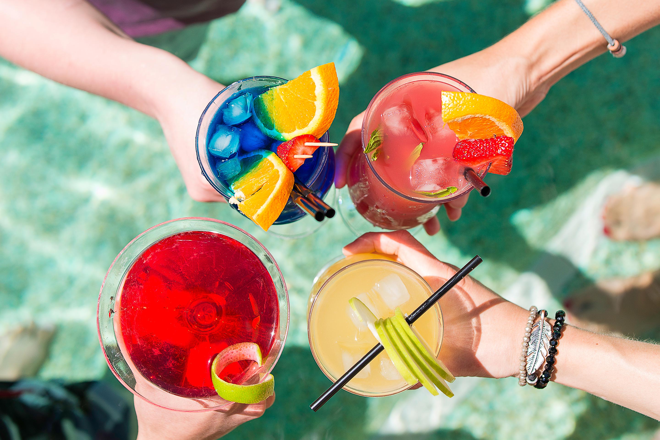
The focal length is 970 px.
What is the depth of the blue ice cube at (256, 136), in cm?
57.0
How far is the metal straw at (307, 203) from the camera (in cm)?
57.1
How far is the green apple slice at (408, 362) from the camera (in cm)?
55.0
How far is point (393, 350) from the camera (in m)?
0.554
